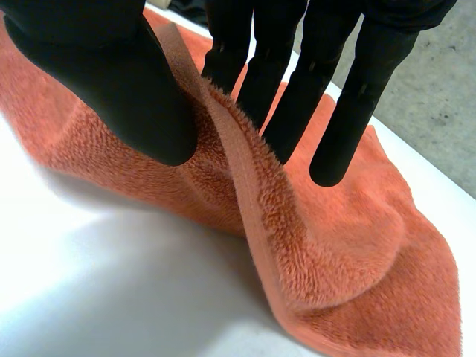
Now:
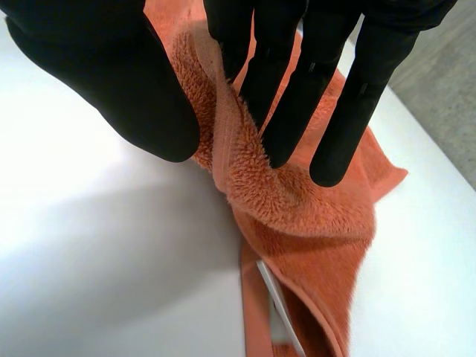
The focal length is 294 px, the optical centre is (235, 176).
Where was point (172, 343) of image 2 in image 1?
out of view
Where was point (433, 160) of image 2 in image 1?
[390, 142]
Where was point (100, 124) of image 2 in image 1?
[14, 135]
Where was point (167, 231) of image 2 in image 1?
[114, 244]
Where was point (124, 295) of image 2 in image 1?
[60, 335]
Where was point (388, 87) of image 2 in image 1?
[333, 83]
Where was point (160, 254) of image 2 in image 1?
[107, 273]
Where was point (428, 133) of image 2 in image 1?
[379, 119]
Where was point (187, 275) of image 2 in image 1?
[146, 293]
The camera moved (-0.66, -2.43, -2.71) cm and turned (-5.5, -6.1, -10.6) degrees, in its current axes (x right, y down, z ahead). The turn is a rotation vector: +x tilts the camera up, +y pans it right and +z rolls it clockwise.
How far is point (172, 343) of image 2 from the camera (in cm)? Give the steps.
Match in image 1: out of view, so can't triangulate
Estimated depth ≈ 14.9 cm
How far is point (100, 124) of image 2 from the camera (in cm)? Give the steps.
Match in image 1: (14, 135)
Lens distortion: small
Corrected for the turn = (14, 135) rotated by (5.5, 6.1, 10.6) degrees = (68, 74)
Shift in y = 74 − 124 = -50 px
Pixels from centre = 74 − 176 = -102 px
Depth = (focal length × move down − pixels from centre × move ahead) ÷ shift = (294 × (-2.43) − (-102) × (-2.71)) ÷ (-50) = (-714.42 − 276.42) ÷ (-50) = -990.84 ÷ (-50) = 19.8 cm
